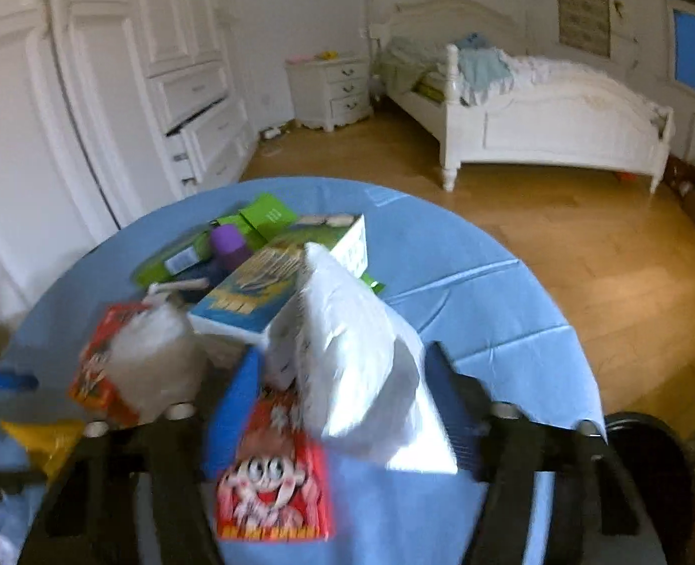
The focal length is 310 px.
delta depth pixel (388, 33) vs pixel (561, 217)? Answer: 1.13 meters.
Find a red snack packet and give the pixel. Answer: (272, 482)
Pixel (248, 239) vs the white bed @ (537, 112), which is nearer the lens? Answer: Pixel (248, 239).
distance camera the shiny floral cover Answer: No shiny floral cover visible.
